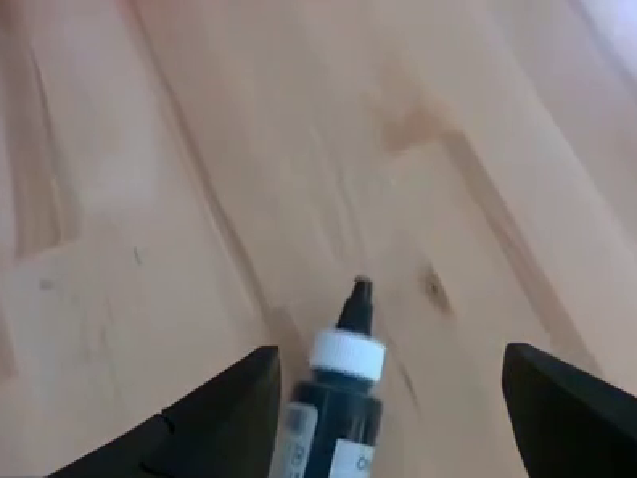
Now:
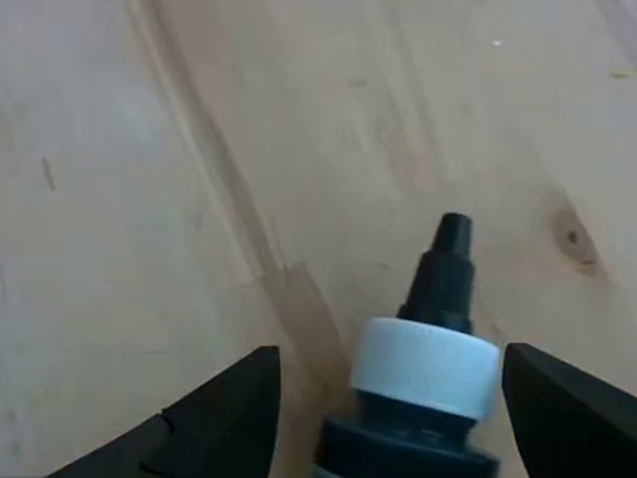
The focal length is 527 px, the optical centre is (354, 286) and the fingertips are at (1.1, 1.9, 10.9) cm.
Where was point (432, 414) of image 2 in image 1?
[352, 378]
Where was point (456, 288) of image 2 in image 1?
[363, 318]
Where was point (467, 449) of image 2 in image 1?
[368, 395]
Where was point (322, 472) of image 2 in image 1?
[295, 406]
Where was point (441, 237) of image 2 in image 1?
[356, 289]
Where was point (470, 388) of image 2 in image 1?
[372, 366]
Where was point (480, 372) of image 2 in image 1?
[377, 359]
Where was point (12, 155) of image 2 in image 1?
[115, 244]
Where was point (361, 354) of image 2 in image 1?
[314, 348]
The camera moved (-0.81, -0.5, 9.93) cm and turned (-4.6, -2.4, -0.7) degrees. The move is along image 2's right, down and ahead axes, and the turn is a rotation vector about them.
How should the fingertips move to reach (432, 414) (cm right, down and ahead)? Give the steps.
In image 1: (352, 378)
Lens distortion: small
Corrected for the turn = (352, 378) rotated by (4.6, 2.4, 0.7) degrees = (373, 335)
Disparity in y = 335 - 414 = -79 px
Pixels from centre = 335 - 286 = 49 px
Depth = (focal length * move down - pixels from centre * move ahead) / disparity = (527 * (-0.5) - 49 * 9.93) / (-79) = (-263.5 - 486.57) / (-79) = -750.07 / (-79) = 9.5 cm
Right of the camera = (x - centre x) * depth / focal length = (432 - 354) * 9.5 / 527 = 1.4 cm
Down from the camera = (y - centre y) * depth / focal length = (414 - 286) * 9.5 / 527 = 2.3 cm
Offset = (right, down, depth) - fingertips = (1.4, 2.3, 9.5) - (1.1, 1.9, 10.9) = (0.3, 0.4, -1.4) cm
Between the fingers? yes
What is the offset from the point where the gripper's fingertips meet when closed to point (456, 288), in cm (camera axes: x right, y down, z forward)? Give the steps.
In image 1: (363, 318)
Lens distortion: small
Corrected for the turn = (363, 318) rotated by (4.6, 2.4, 0.7) degrees = (385, 276)
Disparity in x = 385 - 456 = -71 px
Pixels from centre = 385 - 354 = 31 px
Depth = (focal length * move right - pixels from centre * move ahead) / disparity = (527 * (-0.81) - 31 * 9.93) / (-71) = (-426.87 - 307.83) / (-71) = -734.7 / (-71) = 10.3 cm
Right of the camera = (x - centre x) * depth / focal length = (456 - 354) * 10.3 / 527 = 2.0 cm
Down from the camera = (y - centre y) * depth / focal length = (288 - 286) * 10.3 / 527 = 0.0 cm
Offset = (right, down, depth) - fingertips = (2.0, 0.0, 10.3) - (1.1, 1.9, 10.9) = (0.9, -1.9, -0.6) cm
Between the fingers? no
